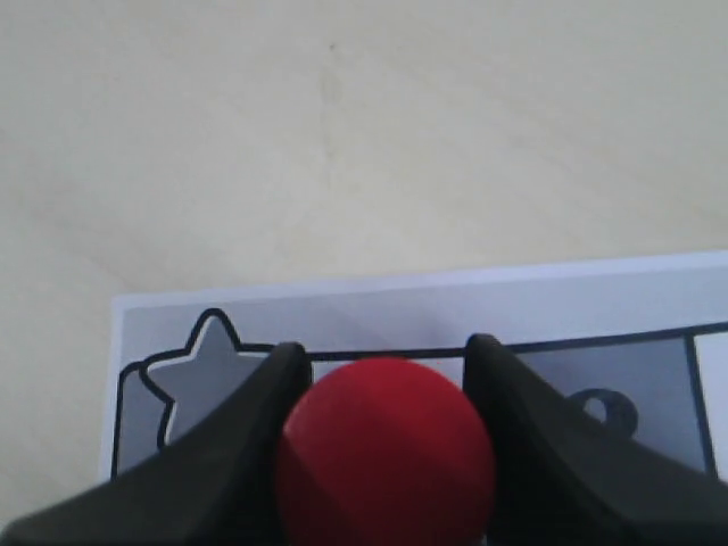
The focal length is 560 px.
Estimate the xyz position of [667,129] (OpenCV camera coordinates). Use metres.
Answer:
(0.082, -0.033, 0.152)

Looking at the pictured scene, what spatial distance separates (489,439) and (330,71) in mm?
122

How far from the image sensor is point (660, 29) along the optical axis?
6.29 inches

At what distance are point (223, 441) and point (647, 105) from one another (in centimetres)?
14.0

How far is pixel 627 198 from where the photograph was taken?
0.15 metres

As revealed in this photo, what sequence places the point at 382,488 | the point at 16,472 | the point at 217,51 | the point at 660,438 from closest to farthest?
the point at 382,488, the point at 660,438, the point at 16,472, the point at 217,51

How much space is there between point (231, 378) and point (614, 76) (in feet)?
0.44

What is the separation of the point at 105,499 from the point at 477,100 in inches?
5.40

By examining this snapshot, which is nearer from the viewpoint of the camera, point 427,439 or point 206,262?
point 427,439

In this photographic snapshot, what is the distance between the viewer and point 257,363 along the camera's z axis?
0.15 metres

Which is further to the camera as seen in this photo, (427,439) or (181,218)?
(181,218)

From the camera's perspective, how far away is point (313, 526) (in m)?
0.08

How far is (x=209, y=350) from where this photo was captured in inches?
6.05

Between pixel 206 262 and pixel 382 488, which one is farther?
pixel 206 262

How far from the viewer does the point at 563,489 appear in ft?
0.20

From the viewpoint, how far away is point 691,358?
13.6 centimetres

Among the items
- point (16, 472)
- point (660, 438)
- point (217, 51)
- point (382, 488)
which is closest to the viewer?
point (382, 488)

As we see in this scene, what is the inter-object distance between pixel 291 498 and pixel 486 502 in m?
0.03

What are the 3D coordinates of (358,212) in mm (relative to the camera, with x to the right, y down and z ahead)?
(-1, -11, 159)

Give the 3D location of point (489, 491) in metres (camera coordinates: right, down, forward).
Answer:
(0.019, 0.036, 0.085)

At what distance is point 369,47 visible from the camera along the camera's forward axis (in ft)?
0.56

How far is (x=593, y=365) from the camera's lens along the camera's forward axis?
13.9 cm

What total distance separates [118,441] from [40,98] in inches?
4.47
